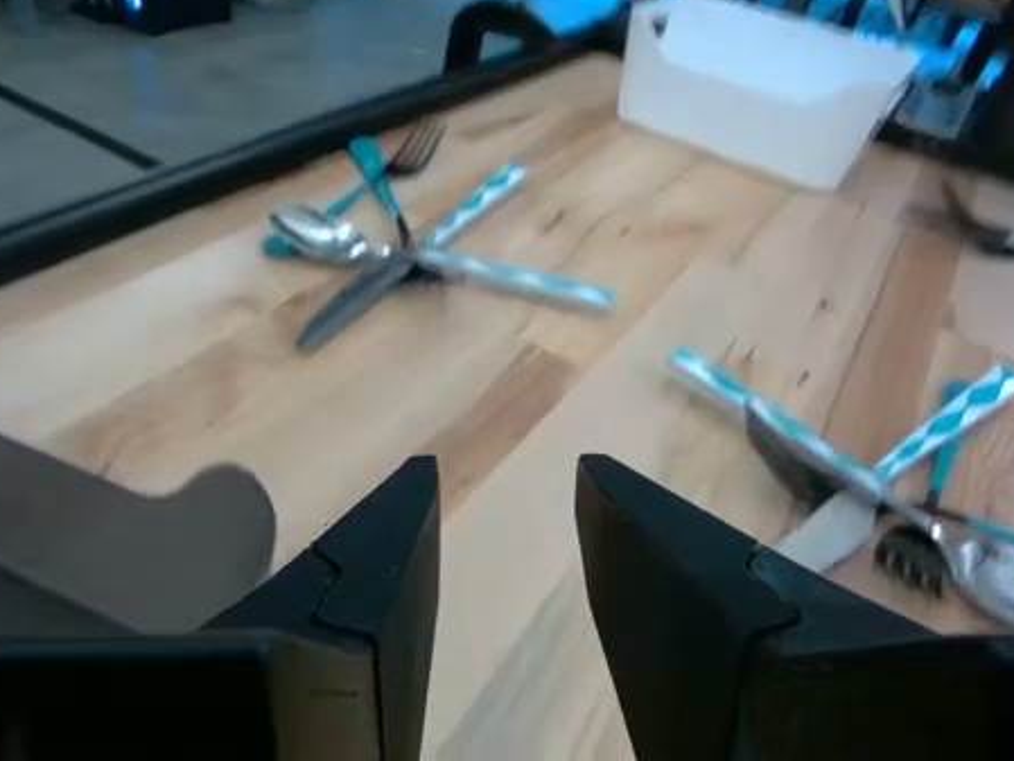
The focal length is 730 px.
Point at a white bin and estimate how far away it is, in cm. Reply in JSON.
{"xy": [714, 82], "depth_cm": 52.6}
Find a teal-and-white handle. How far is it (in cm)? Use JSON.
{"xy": [554, 287], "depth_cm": 37.0}
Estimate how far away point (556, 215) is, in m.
0.45
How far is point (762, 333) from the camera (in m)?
0.38
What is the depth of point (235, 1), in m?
3.63
